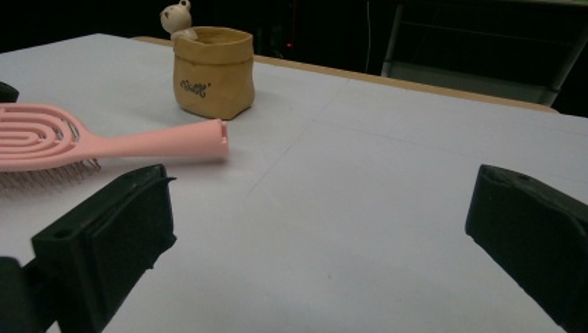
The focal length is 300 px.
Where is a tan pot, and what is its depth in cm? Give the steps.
Position in the image: (211, 74)
Opposite edges: (173, 74), (251, 72)
Apparent size = √((251 − 173)² + (74 − 72)²) = 78 px
Real size ≈ 7.8 cm
Distance = focal length × real size ÷ apparent size = 300 × 7.8 ÷ 78 = 30.0 cm
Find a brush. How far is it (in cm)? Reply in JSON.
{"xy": [104, 142], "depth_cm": 21.8}
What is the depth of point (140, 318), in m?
0.14
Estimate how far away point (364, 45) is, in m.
1.67
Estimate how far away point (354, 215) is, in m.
0.20
